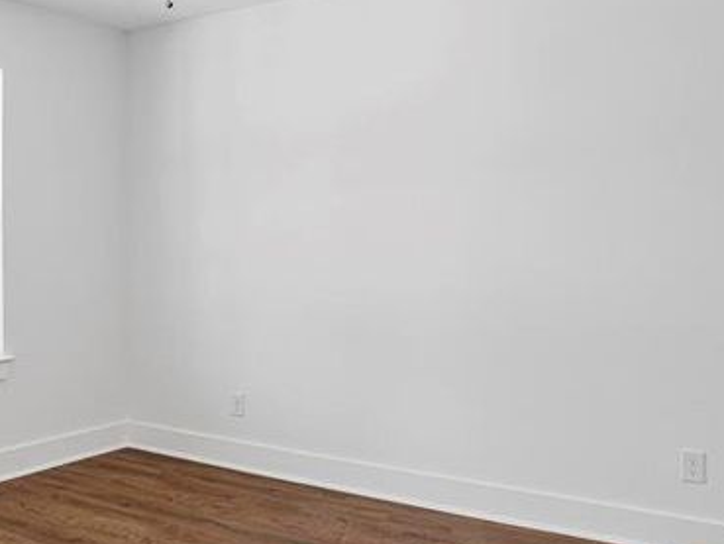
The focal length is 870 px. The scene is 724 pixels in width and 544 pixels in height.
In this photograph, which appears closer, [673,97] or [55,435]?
[673,97]

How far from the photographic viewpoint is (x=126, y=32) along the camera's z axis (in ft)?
17.1

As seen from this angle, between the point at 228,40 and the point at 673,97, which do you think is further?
the point at 228,40

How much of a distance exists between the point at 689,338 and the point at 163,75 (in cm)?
313

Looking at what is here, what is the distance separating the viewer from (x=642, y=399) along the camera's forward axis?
3.92m

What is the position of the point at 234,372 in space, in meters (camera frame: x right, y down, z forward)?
(-0.74, 0.57, 4.91)

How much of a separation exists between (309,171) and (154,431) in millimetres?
1869

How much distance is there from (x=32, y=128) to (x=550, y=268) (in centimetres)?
280

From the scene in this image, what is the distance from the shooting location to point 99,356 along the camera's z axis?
16.7ft

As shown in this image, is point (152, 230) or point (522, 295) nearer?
point (522, 295)

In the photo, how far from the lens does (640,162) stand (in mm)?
3905

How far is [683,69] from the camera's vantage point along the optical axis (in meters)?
3.81

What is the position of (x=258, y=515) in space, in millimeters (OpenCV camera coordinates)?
(-501, 1130, 4049)

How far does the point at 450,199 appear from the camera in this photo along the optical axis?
4296 millimetres

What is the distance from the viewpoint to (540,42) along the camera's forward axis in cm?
407

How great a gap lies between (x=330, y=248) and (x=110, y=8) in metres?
1.84

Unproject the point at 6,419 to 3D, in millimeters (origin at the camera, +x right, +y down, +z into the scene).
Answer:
(-1935, 808, 4462)

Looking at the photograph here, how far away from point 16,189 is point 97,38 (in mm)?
1130

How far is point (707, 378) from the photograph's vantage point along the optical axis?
381 cm

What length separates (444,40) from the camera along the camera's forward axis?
168 inches

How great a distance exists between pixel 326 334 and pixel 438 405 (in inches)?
27.0
